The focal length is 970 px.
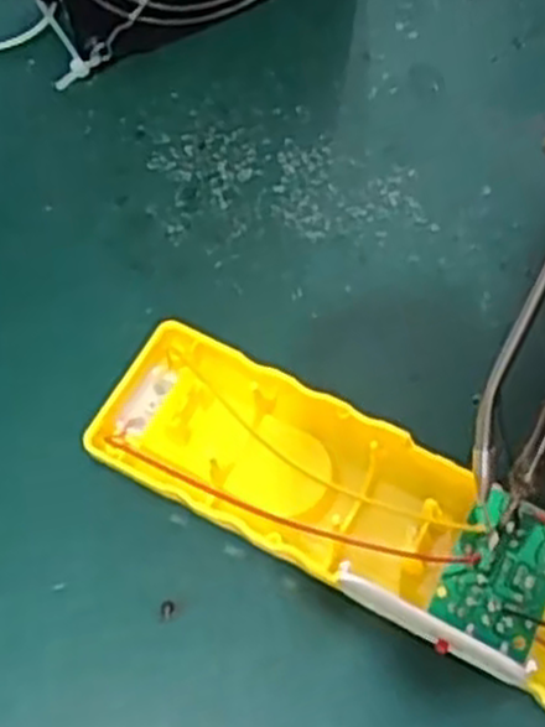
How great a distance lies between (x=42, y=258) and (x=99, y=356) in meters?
0.04

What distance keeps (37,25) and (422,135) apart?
0.14m

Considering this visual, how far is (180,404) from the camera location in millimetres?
282

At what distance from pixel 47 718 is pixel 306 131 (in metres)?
0.19

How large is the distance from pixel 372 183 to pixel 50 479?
0.440 feet

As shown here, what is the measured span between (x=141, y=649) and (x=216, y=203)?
5.29 inches

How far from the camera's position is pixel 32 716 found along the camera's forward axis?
0.26 metres

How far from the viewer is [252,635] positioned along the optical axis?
0.27m

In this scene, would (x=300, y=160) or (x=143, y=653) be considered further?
(x=300, y=160)

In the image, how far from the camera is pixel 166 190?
0.32m

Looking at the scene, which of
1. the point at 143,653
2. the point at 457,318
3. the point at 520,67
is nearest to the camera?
the point at 143,653

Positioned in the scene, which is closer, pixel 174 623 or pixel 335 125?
pixel 174 623

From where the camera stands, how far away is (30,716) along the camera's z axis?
0.865 ft

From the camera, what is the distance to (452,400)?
291mm

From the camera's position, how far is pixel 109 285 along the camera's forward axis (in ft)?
1.01

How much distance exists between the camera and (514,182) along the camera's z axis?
0.31 metres

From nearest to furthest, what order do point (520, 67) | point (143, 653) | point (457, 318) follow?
1. point (143, 653)
2. point (457, 318)
3. point (520, 67)

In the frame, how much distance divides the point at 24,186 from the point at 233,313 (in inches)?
3.29

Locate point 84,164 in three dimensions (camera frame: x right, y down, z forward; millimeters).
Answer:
(-62, -67, 326)

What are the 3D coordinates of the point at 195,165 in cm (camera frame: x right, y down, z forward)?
(-2.6, -6.6, 32.3)

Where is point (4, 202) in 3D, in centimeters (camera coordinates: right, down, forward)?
(-8.7, -5.3, 32.1)

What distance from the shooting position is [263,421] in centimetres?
27.9
